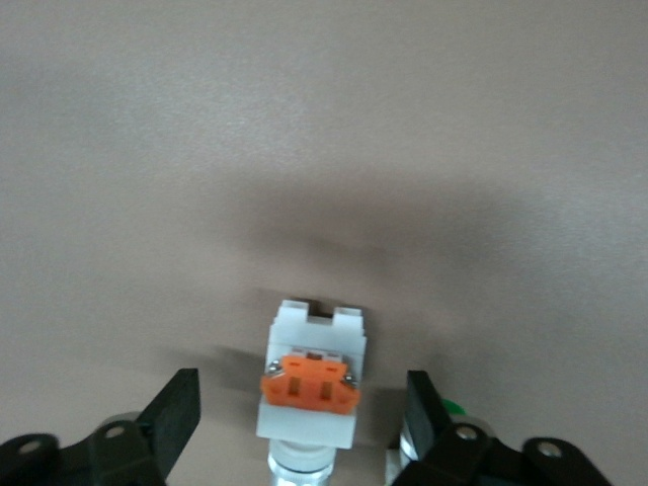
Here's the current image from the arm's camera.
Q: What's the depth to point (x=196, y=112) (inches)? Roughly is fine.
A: Roughly 6 in
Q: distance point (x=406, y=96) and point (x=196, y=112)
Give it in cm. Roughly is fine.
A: Roughly 8 cm
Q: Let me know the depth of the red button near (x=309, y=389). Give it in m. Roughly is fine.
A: Roughly 0.15 m
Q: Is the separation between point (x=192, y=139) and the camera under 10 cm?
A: No
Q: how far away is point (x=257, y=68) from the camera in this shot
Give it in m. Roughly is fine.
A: Roughly 0.15 m
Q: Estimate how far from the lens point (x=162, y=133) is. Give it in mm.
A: Roughly 158 mm
